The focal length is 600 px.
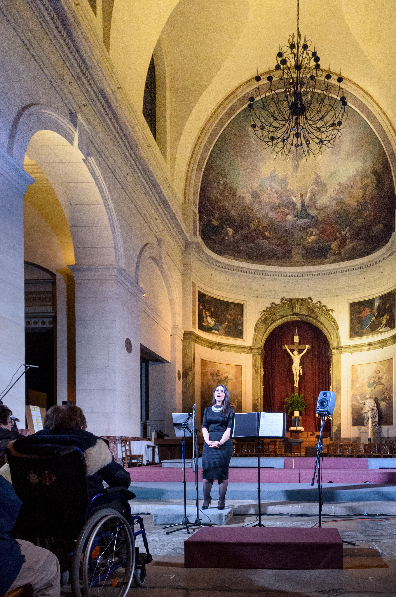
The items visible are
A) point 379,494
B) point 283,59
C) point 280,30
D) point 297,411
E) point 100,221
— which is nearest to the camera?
point 379,494

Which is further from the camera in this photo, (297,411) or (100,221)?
(297,411)

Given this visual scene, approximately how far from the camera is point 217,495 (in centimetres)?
826

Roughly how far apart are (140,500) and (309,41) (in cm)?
1500

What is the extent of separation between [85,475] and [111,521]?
45 cm

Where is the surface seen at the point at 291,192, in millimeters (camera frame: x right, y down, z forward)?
(3504, -3991, 22391)

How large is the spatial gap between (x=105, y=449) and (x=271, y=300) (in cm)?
1985

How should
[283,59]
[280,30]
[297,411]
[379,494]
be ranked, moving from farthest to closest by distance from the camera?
[297,411] → [280,30] → [283,59] → [379,494]

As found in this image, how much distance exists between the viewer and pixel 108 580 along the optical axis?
3.73 metres

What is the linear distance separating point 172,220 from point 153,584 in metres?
14.1

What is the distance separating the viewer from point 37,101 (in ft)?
26.7

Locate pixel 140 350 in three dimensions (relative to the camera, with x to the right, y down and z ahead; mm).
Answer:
(-1540, 1410, 16062)

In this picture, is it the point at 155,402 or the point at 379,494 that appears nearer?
the point at 379,494

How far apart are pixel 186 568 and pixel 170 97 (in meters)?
15.3

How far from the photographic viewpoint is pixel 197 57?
55.8 ft

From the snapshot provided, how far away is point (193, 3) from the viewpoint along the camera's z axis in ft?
52.1

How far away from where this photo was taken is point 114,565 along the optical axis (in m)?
3.55

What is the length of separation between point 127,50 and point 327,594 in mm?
11348

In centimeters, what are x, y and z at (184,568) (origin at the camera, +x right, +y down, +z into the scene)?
(-10, 197, 434)

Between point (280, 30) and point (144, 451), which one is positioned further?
point (280, 30)

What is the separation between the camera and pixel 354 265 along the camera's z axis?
2195 cm

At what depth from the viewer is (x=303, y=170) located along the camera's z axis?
22156 mm

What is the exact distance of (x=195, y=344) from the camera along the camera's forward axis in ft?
65.8
